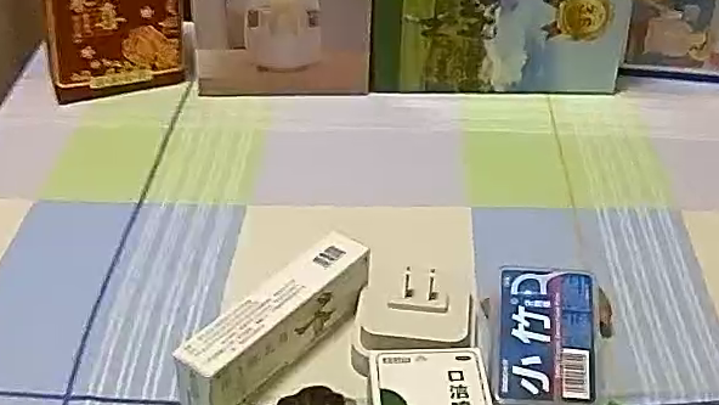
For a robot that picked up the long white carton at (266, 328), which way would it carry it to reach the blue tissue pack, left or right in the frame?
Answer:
right
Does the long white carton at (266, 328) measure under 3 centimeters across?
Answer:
no
